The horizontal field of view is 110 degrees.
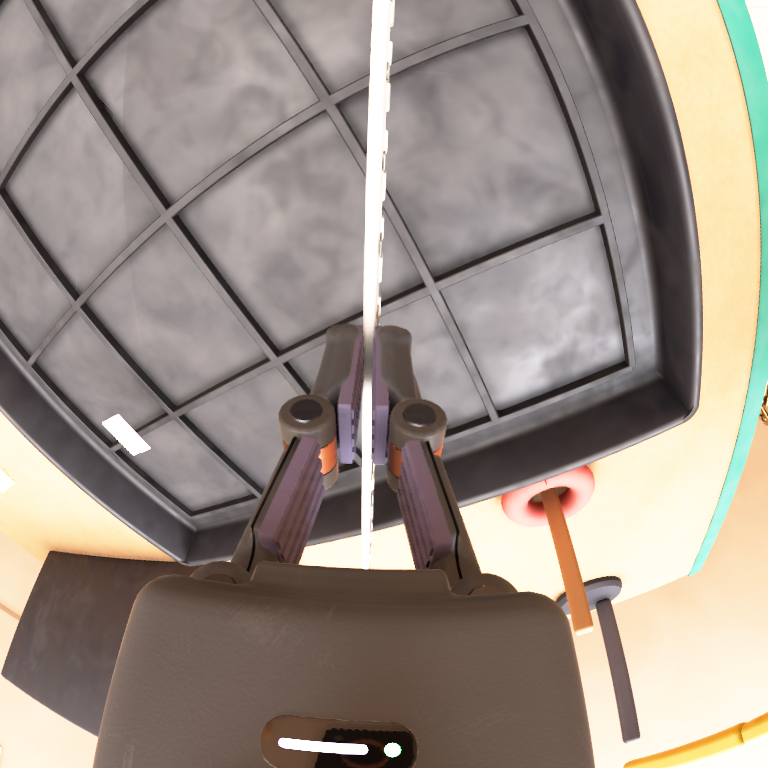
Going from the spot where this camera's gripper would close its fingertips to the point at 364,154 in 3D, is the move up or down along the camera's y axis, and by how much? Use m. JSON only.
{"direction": "up", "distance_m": 0.110}

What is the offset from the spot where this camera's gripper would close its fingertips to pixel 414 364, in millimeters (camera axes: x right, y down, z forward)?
(26, -10, 127)

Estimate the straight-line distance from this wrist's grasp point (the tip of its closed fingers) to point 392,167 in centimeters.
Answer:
12.1

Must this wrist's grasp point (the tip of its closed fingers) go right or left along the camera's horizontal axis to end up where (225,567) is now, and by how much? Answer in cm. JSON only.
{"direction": "left", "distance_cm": 2.4}

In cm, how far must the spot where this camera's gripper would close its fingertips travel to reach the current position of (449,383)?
14.6

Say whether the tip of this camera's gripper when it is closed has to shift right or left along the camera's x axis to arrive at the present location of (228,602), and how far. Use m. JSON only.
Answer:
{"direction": "left", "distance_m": 0.017}

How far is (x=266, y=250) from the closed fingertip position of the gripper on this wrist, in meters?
0.125

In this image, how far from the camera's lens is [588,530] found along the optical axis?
0.418m

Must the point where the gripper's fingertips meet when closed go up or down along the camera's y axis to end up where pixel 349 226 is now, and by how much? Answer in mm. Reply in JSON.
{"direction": "up", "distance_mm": 84}

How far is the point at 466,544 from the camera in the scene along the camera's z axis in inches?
3.18

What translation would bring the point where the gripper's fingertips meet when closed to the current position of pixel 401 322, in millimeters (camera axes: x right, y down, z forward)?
(17, -35, 108)

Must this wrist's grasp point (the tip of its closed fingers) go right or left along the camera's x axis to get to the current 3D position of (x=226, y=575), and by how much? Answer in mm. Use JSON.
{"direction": "left", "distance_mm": 23}

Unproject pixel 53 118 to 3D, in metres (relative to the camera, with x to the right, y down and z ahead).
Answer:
(-0.208, -0.167, 0.149)

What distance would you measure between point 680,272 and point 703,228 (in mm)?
70

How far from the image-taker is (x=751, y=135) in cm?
14.8

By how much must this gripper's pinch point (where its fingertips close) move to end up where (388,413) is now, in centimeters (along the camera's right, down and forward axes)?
(0.7, 1.2, -1.8)

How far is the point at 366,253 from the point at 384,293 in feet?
0.378

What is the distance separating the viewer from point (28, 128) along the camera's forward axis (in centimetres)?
14.1

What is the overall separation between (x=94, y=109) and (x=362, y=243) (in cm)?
18.2

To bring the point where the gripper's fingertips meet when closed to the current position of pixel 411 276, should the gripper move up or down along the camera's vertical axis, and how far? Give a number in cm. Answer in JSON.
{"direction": "up", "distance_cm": 5.9}
